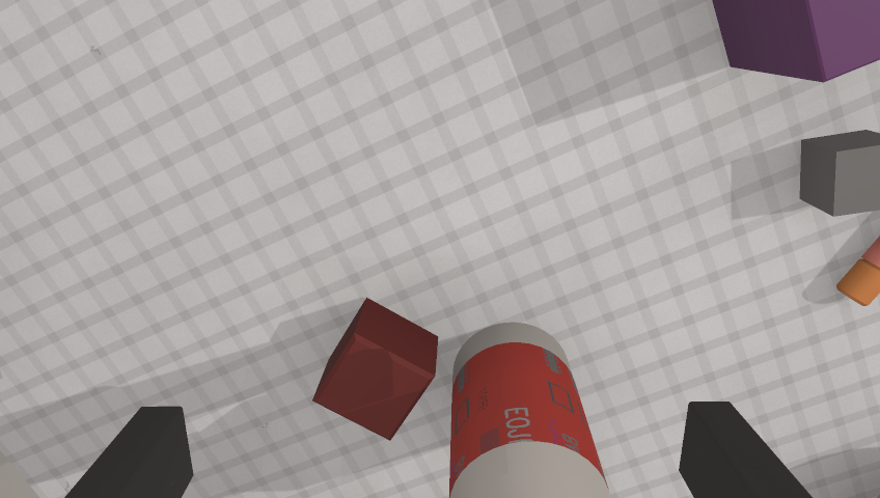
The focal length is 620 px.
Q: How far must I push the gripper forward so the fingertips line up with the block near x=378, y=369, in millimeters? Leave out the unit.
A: 69
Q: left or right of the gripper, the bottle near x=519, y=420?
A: right
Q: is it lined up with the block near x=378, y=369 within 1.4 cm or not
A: no
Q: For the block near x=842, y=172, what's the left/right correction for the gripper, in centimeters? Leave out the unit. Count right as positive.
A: 11.8
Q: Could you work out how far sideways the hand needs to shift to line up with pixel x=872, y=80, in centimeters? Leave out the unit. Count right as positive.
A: 13.3
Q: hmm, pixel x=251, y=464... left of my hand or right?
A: left
